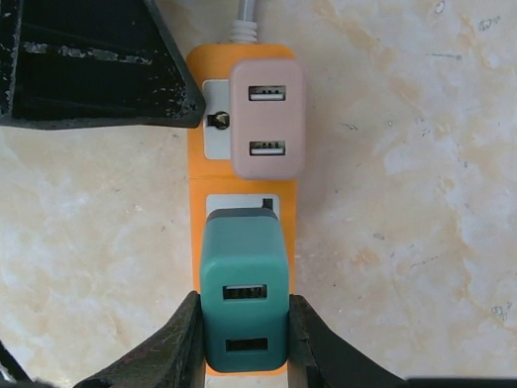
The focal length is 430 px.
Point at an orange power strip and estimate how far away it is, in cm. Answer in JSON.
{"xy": [214, 59], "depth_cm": 17.8}
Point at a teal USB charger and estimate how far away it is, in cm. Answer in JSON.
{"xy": [244, 287], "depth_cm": 12.1}
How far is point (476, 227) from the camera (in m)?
0.233
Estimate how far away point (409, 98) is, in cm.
21.4
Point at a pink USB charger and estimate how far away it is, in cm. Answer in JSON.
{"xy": [266, 119], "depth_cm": 14.2}
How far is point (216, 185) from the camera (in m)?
0.193
